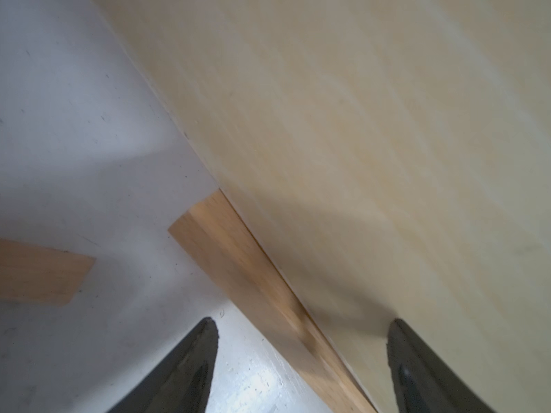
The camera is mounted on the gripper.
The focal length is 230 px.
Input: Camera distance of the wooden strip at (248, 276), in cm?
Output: 9.6 centimetres.
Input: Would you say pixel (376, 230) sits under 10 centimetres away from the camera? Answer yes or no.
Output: Yes.
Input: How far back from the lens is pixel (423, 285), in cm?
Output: 8.3 centimetres.
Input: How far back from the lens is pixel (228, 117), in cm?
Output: 8.1 centimetres.
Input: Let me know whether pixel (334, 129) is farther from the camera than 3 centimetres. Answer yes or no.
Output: Yes.
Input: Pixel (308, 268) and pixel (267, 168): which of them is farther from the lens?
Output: Pixel (308, 268).
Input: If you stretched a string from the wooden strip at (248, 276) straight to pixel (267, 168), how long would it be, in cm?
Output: 4.3 centimetres.
